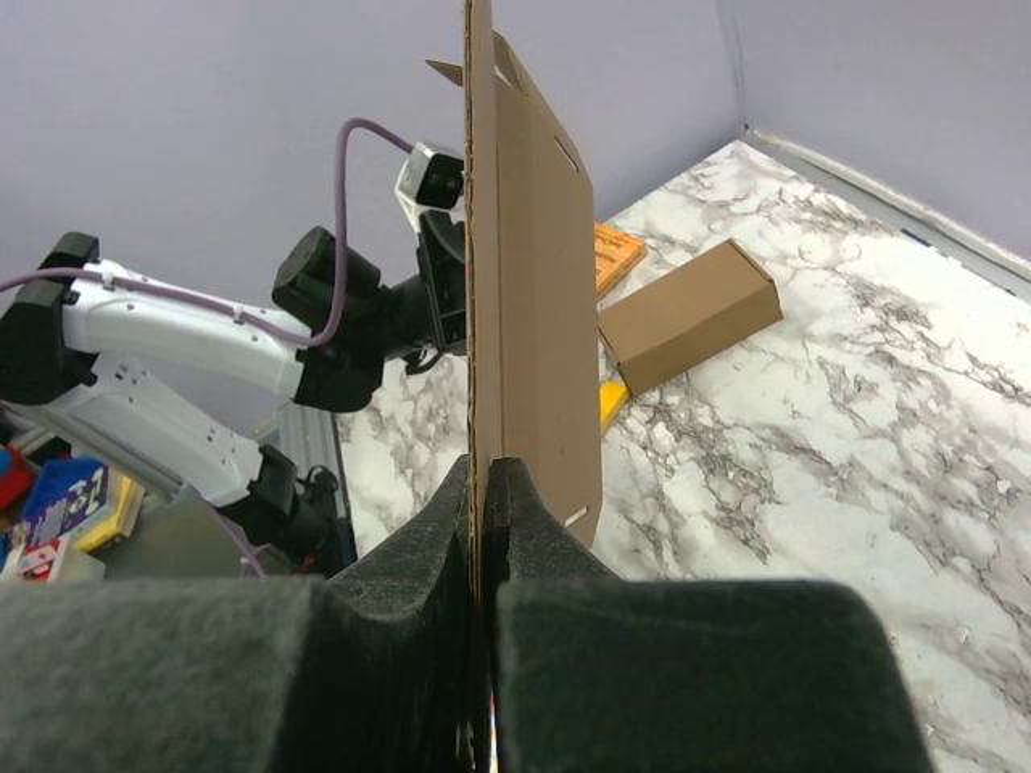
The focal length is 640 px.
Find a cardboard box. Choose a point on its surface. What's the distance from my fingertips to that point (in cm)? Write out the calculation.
Where the fingertips would meet: pixel (489, 467), depth ≈ 14.9 cm
Cardboard box: pixel (717, 298), depth ≈ 66.0 cm
Ahead = object depth − fingertip depth = 66.0 − 14.9 = 51.1 cm
Right of the fingertips ≈ 21.4 cm
Down from the fingertips ≈ -11.3 cm
Straight-line distance = √(ahead² + right² + down²) = √(51.1² + 21.4² + (-11.3)²) = 56.5 cm
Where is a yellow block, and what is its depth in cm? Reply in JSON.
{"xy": [614, 393], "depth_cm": 69.3}
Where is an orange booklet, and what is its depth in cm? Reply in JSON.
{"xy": [617, 250], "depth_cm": 83.4}
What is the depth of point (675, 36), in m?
0.831
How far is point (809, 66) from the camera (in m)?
0.733
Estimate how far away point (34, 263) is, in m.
0.758
